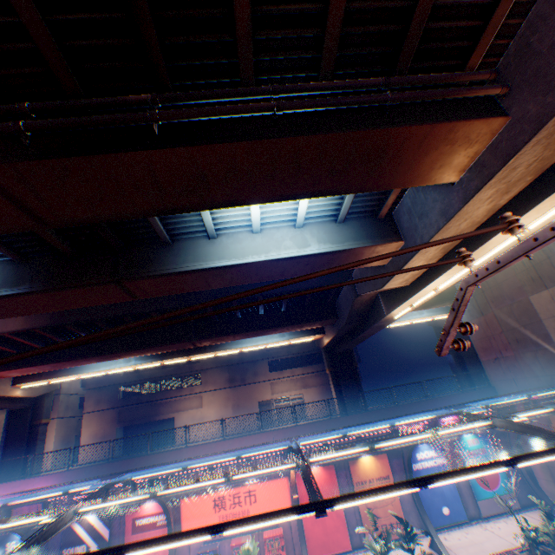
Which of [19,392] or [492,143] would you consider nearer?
[492,143]

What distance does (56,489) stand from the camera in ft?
38.4

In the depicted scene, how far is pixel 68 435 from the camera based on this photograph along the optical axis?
3803cm

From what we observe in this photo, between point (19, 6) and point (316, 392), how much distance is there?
136 ft

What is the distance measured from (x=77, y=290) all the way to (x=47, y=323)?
974 cm

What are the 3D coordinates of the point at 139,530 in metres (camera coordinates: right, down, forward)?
(-8.17, 14.93, 16.39)

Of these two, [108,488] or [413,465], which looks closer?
[108,488]

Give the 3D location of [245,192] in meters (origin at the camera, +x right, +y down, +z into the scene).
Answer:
(-0.82, -2.20, 7.23)

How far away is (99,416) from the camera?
121ft

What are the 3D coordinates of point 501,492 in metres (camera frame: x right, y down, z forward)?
(14.35, 13.74, 17.77)

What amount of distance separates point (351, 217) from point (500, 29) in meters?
6.58

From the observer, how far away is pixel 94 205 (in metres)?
6.72

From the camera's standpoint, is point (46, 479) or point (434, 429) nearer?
point (434, 429)

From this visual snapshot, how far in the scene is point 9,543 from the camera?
52.4 ft

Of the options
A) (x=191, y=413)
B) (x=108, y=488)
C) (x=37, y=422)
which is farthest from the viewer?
(x=191, y=413)

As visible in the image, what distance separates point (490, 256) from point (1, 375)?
30.5 meters

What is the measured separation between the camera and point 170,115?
5574mm

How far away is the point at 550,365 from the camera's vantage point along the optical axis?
16.3 metres

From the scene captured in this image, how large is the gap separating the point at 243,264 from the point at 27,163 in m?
6.66

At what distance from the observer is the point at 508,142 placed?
255 inches

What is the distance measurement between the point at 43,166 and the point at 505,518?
2774cm

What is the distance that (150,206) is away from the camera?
23.3 feet

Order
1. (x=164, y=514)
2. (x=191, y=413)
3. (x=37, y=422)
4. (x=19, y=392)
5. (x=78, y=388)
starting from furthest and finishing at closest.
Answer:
(x=78, y=388) > (x=191, y=413) > (x=37, y=422) > (x=19, y=392) > (x=164, y=514)
